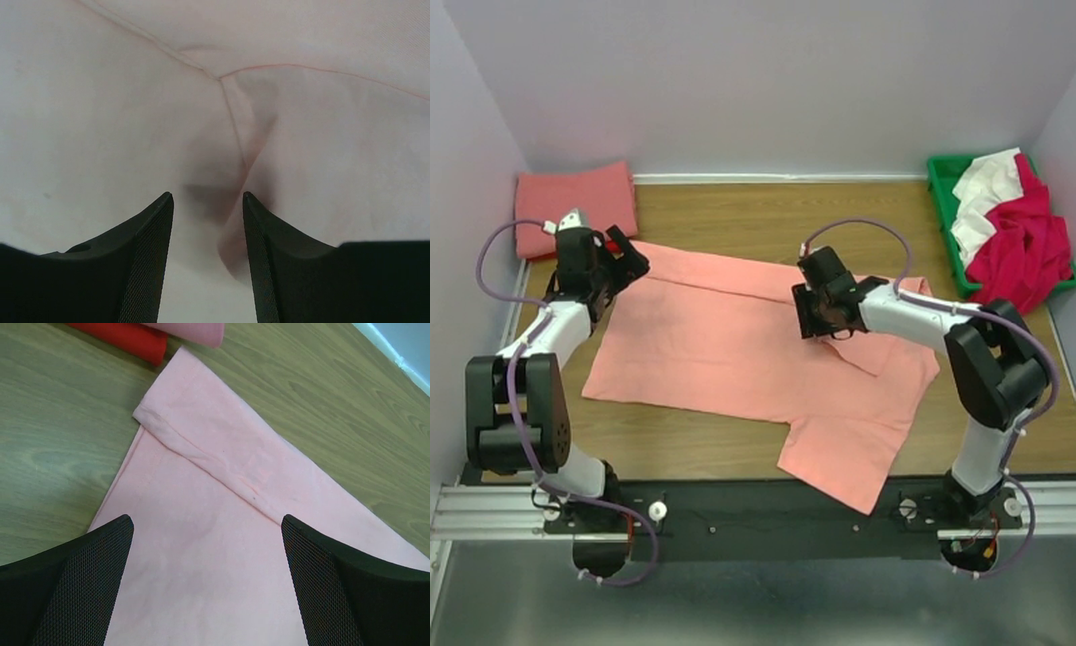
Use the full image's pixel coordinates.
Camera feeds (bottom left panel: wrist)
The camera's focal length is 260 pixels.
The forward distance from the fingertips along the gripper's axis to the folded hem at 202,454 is 4 inches.
